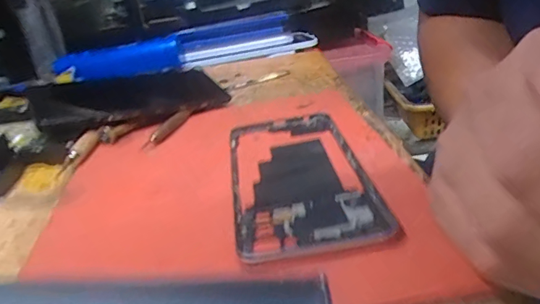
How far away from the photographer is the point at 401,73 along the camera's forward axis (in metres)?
0.753

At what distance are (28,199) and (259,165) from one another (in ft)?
0.481

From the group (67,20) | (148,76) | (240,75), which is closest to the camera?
(148,76)

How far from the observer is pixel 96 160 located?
1.024 ft

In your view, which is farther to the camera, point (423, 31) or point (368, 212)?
point (423, 31)

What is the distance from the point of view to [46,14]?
2.293 ft

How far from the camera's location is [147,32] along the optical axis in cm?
94.9

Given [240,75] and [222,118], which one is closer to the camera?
[222,118]

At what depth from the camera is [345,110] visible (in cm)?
36.2

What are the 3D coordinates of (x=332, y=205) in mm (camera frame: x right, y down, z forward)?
(32, 27, 236)

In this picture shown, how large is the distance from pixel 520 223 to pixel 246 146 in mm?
208

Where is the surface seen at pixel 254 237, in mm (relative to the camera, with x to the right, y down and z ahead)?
(-7, 41, 220)

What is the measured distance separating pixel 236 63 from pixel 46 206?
12.10 inches

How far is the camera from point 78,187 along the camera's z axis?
0.950 ft

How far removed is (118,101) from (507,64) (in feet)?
1.201

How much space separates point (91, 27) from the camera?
33.61 inches

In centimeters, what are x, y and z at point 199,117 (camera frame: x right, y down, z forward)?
(-5.7, -2.8, 37.8)

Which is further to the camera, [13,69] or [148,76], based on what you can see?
[13,69]

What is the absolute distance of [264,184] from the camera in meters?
0.269

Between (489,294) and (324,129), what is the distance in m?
0.170

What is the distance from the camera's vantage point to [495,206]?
137 mm

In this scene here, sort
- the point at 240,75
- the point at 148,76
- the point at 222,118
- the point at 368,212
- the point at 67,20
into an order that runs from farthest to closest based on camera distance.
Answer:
1. the point at 67,20
2. the point at 240,75
3. the point at 148,76
4. the point at 222,118
5. the point at 368,212

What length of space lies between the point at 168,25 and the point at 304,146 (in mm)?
718
